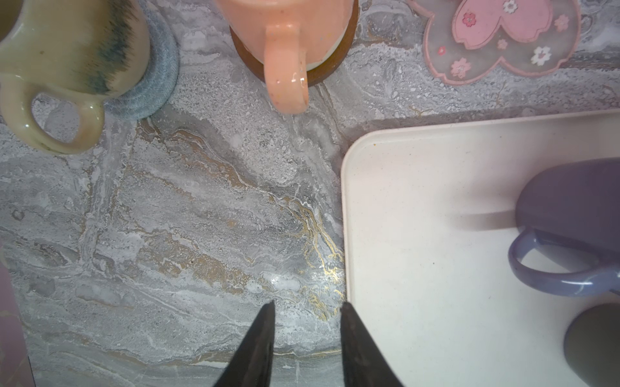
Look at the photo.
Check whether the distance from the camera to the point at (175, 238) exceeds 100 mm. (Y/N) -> Y
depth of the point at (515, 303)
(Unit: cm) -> ~20.2 cm
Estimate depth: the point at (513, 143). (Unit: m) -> ~0.187 m
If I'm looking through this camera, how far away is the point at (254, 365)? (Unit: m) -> ~0.063 m
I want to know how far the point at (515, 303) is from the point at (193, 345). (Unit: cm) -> ~32.3 cm
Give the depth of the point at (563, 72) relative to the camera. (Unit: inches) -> ~7.1 in
